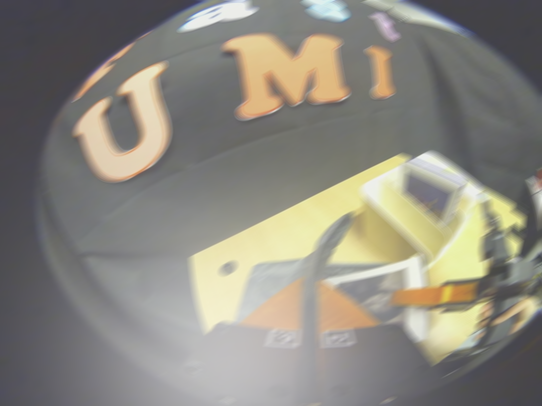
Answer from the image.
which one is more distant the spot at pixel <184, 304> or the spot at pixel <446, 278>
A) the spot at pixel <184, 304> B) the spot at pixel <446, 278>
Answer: A)
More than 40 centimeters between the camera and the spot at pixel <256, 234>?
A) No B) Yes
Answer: B)
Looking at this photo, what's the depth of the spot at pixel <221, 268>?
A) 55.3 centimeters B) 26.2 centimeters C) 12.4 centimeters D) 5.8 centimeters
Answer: A)
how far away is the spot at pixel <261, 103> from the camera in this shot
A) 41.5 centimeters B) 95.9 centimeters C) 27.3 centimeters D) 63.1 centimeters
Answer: A)
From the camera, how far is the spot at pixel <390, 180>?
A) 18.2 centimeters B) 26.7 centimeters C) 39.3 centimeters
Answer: C)
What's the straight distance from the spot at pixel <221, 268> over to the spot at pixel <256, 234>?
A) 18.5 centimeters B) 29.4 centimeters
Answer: A)
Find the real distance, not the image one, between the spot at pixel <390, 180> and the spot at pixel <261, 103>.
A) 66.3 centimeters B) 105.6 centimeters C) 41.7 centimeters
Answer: C)
